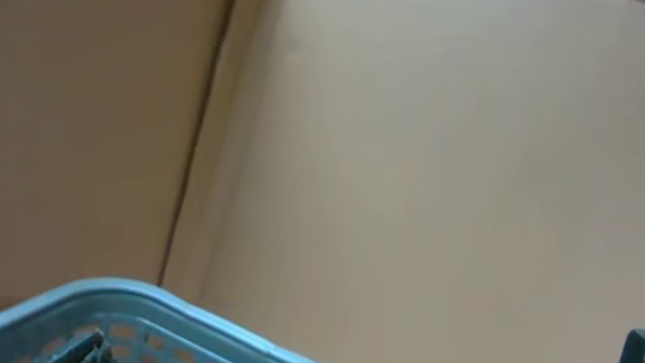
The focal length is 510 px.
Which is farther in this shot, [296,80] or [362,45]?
[296,80]

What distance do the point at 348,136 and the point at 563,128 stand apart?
322 millimetres

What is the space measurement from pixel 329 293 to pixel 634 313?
458 millimetres

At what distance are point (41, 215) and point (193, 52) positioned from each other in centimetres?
29.5

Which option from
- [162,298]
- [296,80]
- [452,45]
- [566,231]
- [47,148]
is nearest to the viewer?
[162,298]

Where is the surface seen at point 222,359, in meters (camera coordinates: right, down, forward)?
(-0.099, 0.177, 0.512)

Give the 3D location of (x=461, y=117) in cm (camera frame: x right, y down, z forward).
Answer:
(20.4, -9.3, 72.2)

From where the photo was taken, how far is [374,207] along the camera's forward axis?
800mm

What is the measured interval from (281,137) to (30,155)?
380 mm

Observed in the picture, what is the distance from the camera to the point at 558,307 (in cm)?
68.6

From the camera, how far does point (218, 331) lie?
0.52 meters

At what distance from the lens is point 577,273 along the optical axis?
670mm

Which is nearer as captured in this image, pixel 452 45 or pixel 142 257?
pixel 452 45

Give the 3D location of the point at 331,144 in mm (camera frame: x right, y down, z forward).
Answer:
(15, -61, 824)

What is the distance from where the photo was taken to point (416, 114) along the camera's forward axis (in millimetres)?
754

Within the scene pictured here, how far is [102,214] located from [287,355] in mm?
357

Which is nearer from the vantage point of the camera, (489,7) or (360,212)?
(489,7)

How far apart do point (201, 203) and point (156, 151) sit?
5.96 inches

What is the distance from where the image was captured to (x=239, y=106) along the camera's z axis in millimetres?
864

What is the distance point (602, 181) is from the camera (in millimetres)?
645

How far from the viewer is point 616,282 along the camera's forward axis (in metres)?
0.65

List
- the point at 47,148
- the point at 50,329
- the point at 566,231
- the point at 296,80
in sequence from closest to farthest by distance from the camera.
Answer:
1. the point at 50,329
2. the point at 47,148
3. the point at 566,231
4. the point at 296,80

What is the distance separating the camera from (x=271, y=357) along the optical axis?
0.50m
